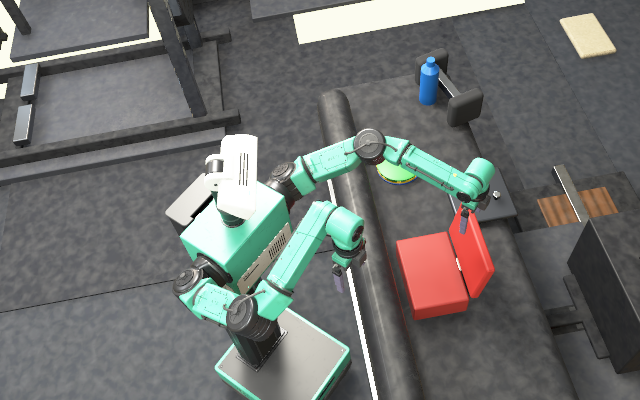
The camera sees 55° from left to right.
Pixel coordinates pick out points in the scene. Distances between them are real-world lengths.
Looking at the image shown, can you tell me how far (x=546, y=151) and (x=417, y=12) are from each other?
133.6 cm

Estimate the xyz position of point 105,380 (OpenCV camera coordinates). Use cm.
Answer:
(-99.6, 83.8, 284.3)

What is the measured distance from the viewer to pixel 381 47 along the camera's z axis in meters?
3.891

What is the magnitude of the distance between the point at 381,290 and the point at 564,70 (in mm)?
2388

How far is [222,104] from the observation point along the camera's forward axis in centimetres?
362.9

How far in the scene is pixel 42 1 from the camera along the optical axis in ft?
13.896

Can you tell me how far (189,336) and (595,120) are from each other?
2.471m

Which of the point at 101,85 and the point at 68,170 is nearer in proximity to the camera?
the point at 68,170

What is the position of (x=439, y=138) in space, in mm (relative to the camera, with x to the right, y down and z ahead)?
(473, -244, 2424)

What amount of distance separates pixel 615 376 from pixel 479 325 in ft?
3.286

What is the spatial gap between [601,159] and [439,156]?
137.4 cm

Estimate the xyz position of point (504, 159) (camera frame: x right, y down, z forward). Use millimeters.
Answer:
(999, -219, 3315)

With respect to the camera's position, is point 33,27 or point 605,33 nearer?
point 605,33

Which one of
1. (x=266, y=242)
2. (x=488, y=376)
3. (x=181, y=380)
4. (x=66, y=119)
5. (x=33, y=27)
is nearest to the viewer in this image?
(x=266, y=242)

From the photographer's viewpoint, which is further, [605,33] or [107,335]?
[605,33]

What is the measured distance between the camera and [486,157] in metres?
3.334

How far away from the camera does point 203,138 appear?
139.35 inches

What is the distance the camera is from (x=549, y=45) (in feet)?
12.374

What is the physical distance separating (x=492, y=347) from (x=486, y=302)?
0.154 metres

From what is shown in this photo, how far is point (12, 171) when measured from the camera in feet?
11.601

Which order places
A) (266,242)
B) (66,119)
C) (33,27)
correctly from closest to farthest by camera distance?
(266,242)
(66,119)
(33,27)

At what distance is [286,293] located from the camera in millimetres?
1333

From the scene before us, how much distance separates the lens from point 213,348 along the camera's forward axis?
288.0cm
